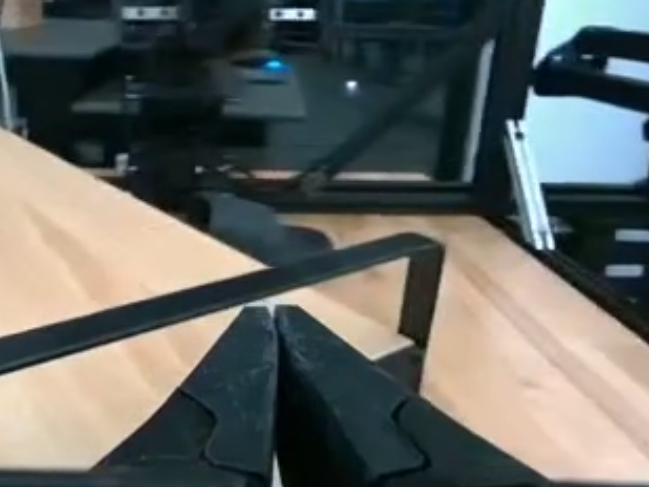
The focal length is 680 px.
**Estimate how far from the lens the surface at (93, 154) is.**
around 1.035 meters

**Determine whether the surface at (490, 78) or the surface at (15, 70) is closer to the camera.**
the surface at (490, 78)

**What depth would a depth sensor at the camera report for the surface at (545, 276)?**
around 0.683 meters

**the surface at (526, 410) further from lens than the surface at (362, 150)
Write 1 for yes and 0 for no.**
0

**What's the spatial distance between the surface at (545, 276) and the surface at (362, 150)?**
around 0.229 meters

